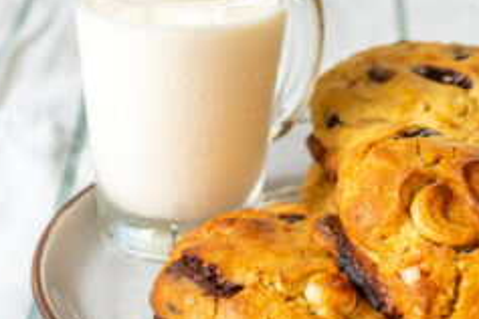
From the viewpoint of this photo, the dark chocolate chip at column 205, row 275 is 57 cm away.
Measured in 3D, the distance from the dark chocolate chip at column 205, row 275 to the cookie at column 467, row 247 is 9 cm.
